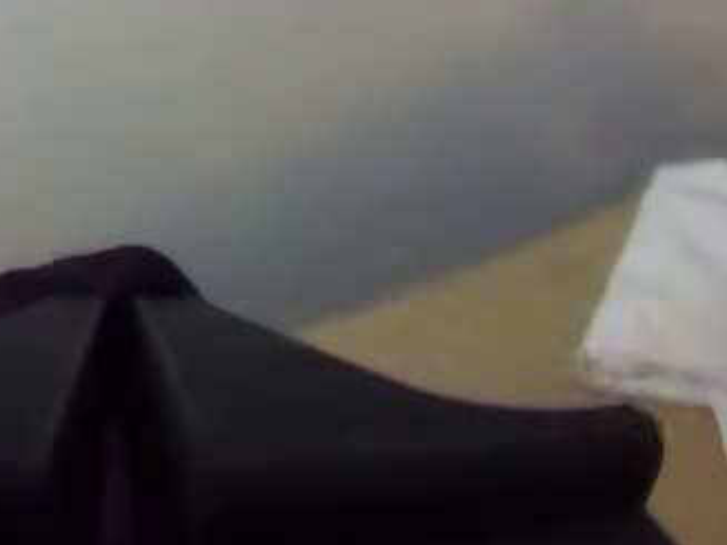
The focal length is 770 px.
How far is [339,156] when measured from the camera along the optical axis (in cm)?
73.3

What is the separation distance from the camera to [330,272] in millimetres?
839

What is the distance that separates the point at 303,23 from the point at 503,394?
13.79 inches

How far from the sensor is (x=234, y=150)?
72.5 cm

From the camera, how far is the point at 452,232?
802mm

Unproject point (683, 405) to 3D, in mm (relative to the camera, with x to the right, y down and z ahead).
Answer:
(222, 98, 486)

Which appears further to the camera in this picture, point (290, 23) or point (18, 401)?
point (290, 23)

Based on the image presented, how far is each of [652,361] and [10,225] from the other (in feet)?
2.229

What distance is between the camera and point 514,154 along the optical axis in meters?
0.734

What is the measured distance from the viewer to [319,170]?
0.744 m

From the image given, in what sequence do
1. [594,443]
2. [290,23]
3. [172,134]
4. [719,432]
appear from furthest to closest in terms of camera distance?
[172,134] → [290,23] → [719,432] → [594,443]

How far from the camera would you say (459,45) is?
653 mm

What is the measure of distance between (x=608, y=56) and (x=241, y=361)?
0.672 metres

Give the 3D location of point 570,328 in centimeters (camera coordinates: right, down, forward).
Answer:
(16.2, 4.8, 57.9)

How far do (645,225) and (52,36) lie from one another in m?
0.538

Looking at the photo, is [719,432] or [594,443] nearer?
[594,443]

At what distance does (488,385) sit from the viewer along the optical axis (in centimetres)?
58.3

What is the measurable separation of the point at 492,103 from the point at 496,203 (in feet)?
0.388

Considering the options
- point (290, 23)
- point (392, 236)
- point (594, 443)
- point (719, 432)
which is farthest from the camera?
point (392, 236)

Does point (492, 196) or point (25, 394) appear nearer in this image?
point (25, 394)

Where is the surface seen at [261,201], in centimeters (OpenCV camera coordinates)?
(-10.4, -7.3, 77.3)

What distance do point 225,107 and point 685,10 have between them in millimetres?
446

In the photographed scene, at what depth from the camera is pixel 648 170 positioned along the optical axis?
75.3 centimetres
